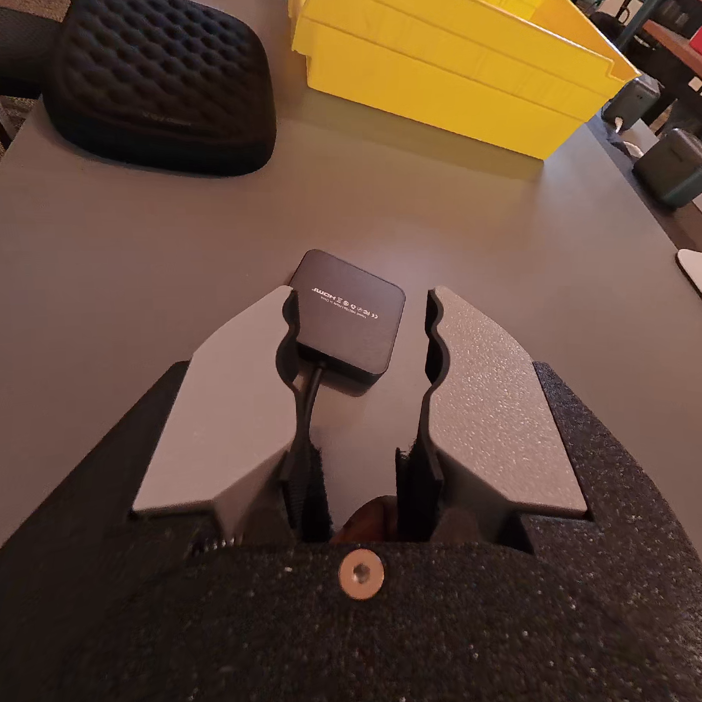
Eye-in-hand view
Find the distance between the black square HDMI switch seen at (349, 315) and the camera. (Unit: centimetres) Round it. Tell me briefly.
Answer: 19 cm from the camera.
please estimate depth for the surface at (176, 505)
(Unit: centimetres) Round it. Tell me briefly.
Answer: I'd say 7 cm.
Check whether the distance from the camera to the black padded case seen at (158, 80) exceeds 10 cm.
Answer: yes
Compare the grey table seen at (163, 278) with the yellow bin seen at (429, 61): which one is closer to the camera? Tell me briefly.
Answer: the grey table
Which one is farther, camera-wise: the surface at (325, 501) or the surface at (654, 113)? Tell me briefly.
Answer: My answer is the surface at (654, 113).
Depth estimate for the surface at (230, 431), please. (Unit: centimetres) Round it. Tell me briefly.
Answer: The depth is 8 cm.
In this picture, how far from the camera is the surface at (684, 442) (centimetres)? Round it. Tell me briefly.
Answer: The surface at (684, 442) sits about 24 cm away.
